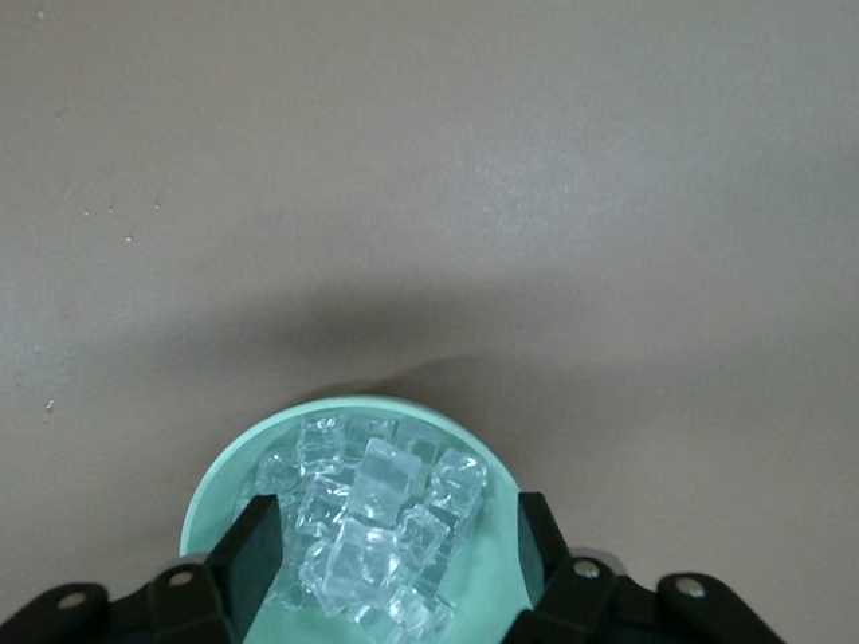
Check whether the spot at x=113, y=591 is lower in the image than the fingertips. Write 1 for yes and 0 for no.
1
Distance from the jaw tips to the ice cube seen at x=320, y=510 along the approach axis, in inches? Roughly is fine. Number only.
2
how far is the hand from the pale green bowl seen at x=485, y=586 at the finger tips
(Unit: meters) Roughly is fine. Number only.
0.08
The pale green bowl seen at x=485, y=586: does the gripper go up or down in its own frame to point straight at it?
down
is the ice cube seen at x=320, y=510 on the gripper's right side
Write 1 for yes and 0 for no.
0
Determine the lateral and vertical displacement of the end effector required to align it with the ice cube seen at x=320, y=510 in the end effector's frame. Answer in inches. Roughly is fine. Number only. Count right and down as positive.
[-1, 1]
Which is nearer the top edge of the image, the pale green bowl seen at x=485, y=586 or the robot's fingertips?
the robot's fingertips
